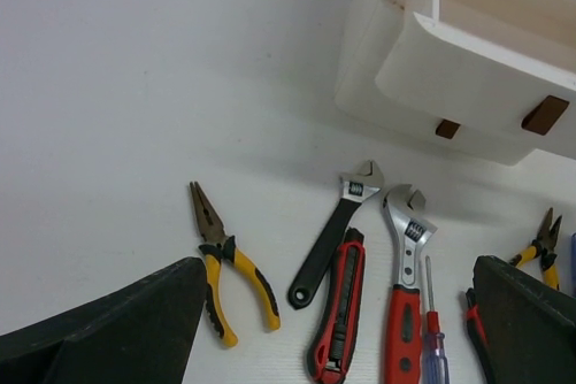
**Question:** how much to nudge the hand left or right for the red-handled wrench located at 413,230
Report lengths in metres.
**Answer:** Right by 0.07 metres.

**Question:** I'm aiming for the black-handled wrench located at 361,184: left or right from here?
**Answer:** Right.

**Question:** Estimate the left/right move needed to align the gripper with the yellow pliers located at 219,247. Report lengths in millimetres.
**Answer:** Left by 119 millimetres.

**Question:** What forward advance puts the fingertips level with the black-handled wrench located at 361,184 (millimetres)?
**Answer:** 257 millimetres.

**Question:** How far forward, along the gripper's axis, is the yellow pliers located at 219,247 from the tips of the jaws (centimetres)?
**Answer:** 16 centimetres.

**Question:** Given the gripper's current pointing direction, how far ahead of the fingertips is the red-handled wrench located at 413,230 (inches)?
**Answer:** 8 inches.

